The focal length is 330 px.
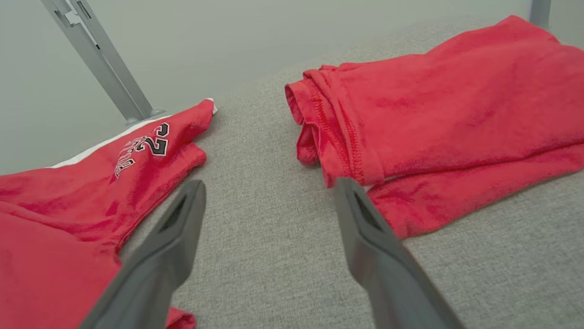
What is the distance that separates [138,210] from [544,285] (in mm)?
265

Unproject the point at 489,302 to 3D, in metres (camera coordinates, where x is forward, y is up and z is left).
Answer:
(0.164, -0.066, -0.094)

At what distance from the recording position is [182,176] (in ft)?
0.901

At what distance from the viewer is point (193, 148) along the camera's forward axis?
306 mm

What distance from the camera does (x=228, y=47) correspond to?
706 millimetres

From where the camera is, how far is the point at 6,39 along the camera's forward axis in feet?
1.961

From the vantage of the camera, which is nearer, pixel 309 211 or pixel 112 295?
pixel 112 295

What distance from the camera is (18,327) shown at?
172mm

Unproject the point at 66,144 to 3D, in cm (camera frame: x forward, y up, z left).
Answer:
(75.9, 5.1, 56.7)

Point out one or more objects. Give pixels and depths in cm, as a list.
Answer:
- folded red garment (468,105): 21.9 cm
- shorts (21,237): 22.1 cm
- slanted metal strut (80,32): 62.2 cm

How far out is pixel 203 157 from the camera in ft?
0.937

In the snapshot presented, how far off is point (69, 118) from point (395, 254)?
86.5 cm

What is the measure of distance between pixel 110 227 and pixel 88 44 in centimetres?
57.4

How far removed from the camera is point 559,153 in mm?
206

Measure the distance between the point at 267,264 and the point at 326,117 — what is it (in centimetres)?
10.9

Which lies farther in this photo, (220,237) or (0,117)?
(0,117)

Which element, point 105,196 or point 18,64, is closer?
point 105,196
